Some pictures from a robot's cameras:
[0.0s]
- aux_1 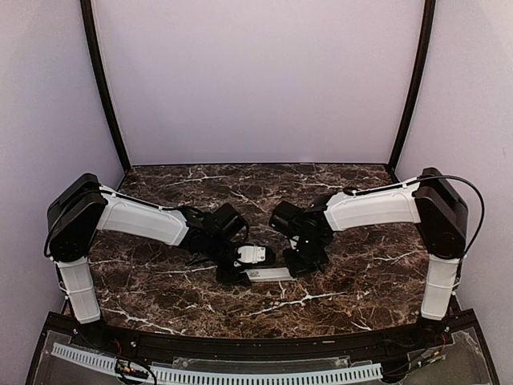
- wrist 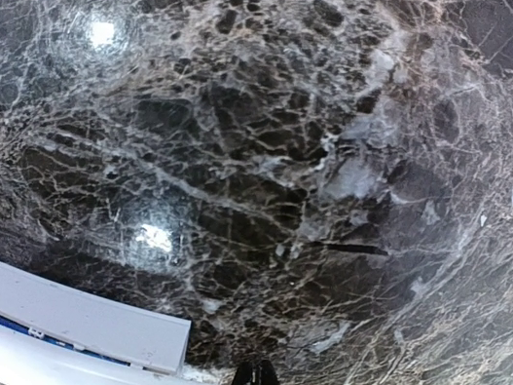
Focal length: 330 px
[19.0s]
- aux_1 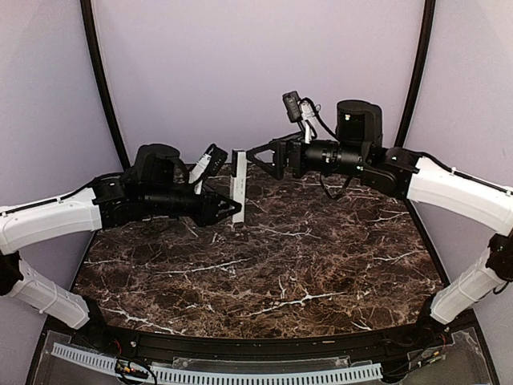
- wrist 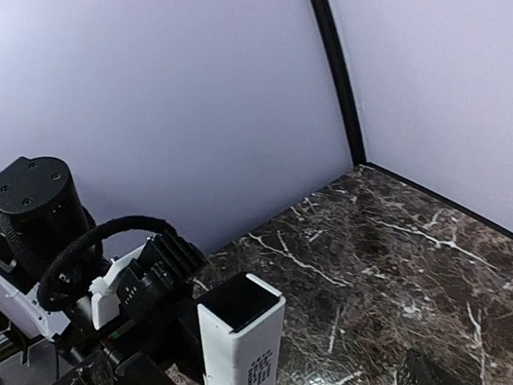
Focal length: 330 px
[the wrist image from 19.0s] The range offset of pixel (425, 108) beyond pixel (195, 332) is 0.395 meters.
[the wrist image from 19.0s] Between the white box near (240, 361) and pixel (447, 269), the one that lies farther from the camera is pixel (447, 269).
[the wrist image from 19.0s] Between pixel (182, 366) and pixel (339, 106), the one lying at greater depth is pixel (339, 106).
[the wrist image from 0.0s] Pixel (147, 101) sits 0.073 meters from the camera.
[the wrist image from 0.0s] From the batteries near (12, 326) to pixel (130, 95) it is 0.067 meters.
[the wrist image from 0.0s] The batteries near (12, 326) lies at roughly 0.065 meters from the camera.
